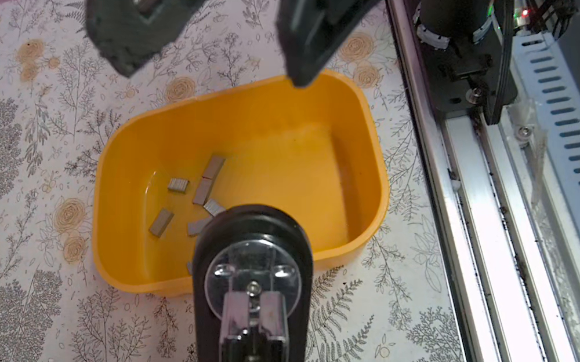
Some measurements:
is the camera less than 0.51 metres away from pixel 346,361 Yep.
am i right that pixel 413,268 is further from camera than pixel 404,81 Nope.
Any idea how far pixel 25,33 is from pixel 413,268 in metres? 0.614 metres.
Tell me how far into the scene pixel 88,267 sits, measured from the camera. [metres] 0.377 metres.
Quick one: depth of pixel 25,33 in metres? 0.568 metres.
